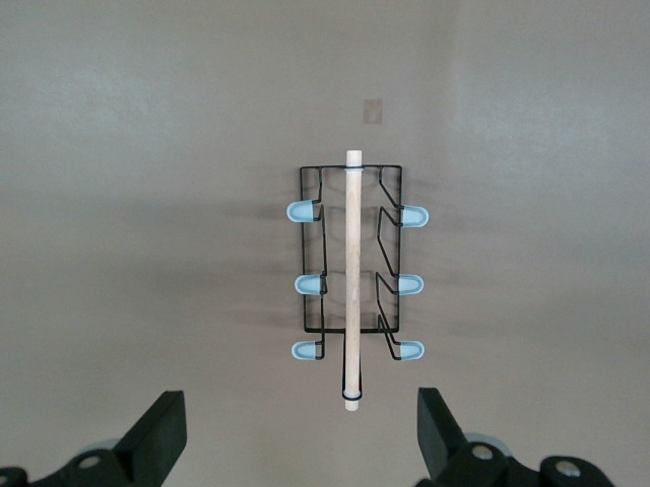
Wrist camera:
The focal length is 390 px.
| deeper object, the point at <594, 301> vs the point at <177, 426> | point at <594, 301> |
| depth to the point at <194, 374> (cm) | 58 |
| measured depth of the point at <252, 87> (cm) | 49 |
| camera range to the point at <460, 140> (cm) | 49 |
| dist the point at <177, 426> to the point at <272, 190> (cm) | 40 |
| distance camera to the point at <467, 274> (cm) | 53 |
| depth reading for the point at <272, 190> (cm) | 52 |
